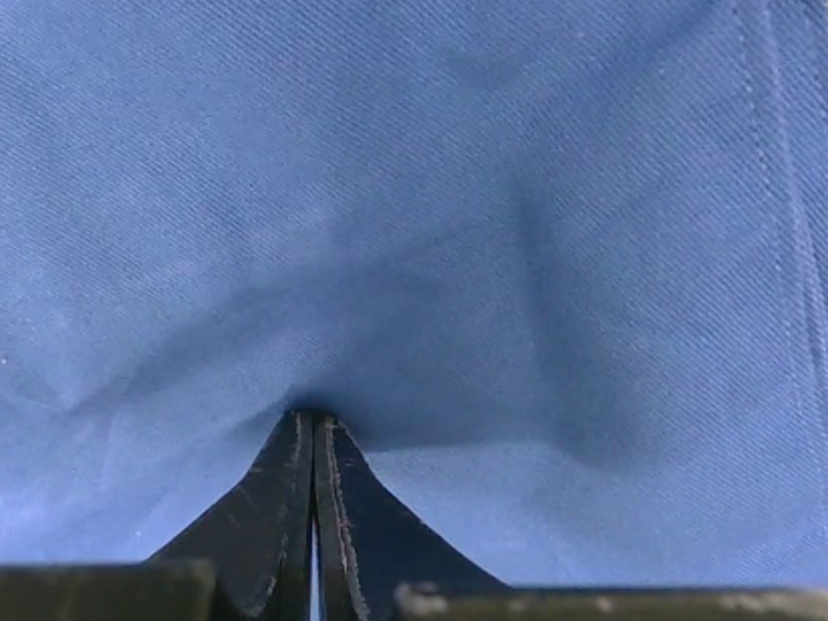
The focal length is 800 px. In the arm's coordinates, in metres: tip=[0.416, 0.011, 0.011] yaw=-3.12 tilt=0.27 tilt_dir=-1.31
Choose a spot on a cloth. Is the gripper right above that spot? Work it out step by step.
Cloth: pixel (79, 160)
Spot straight below the gripper: (314, 434)
Offset right in the picture ≈ -0.032 m
Offset up in the picture ≈ 0.057 m
Picture right, in the arm's axes = (cos(yaw), sin(yaw)) = (cos(-3.12), sin(-3.12)) = (-1.000, -0.022)
Picture up, in the arm's axes = (-sin(yaw), cos(yaw)) = (0.022, -1.000)
Move = offset right × picture right + offset up × picture up = -0.032 × (-1.000, -0.022) + 0.057 × (0.022, -1.000) = (0.033, -0.056) m
New position = tip + move = (0.416, 0.011) + (0.033, -0.056) = (0.449, -0.045) m
Length of the move = √(0.033² + (-0.056)²) = 0.065 m
Lined up (within 0.02 m)? 0.065 ≥ 0.02, so no
